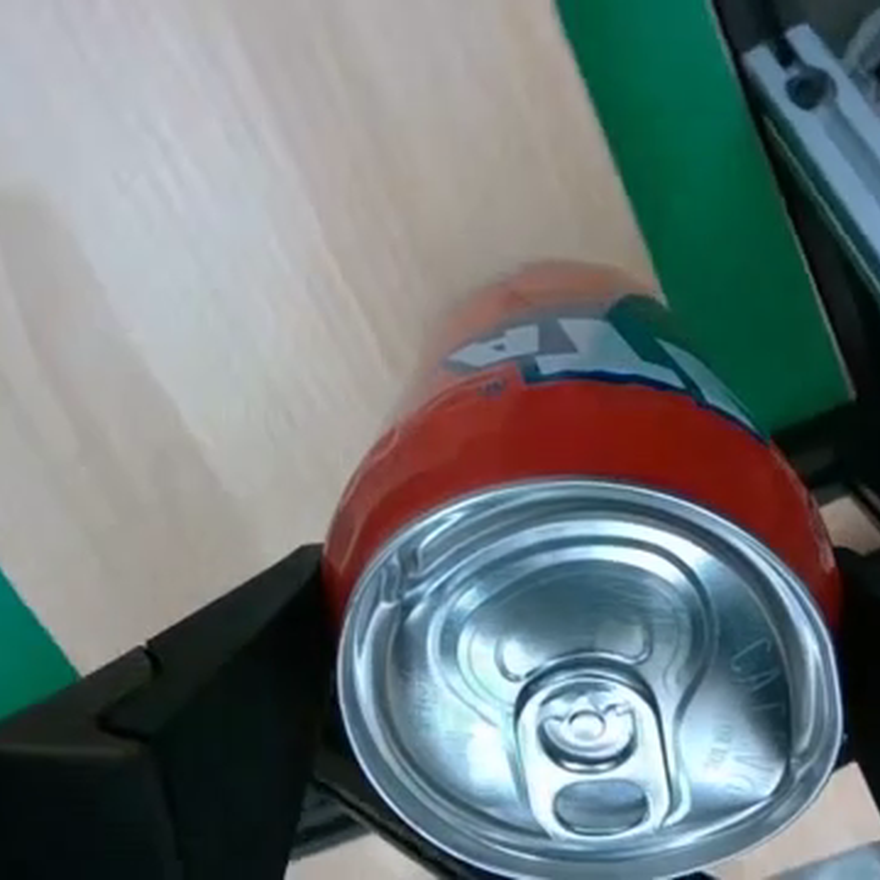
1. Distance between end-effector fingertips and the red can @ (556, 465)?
about 3.5 cm
